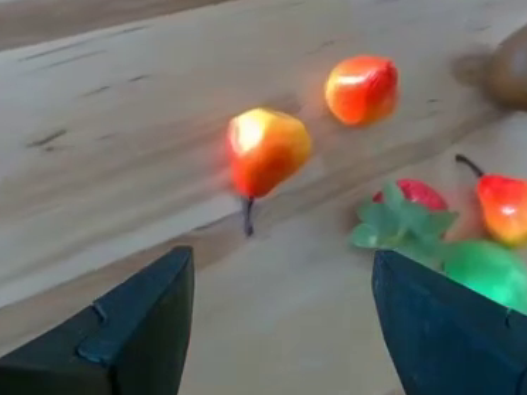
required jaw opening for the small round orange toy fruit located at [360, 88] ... 29 mm.
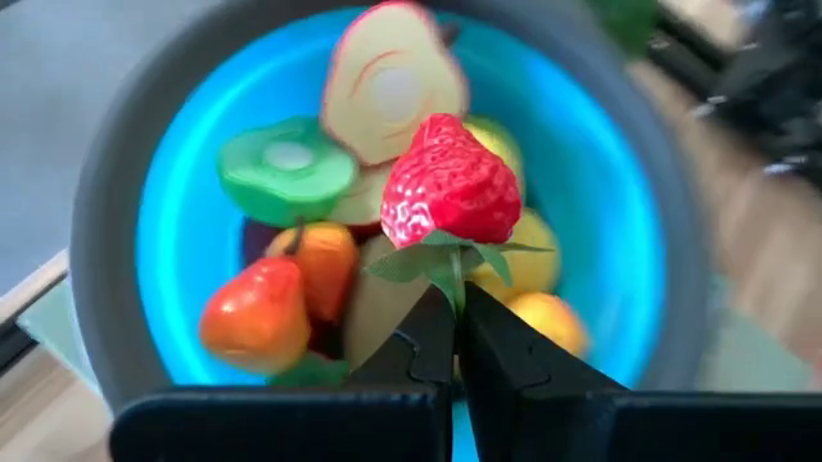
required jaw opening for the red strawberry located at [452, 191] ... 32 mm.
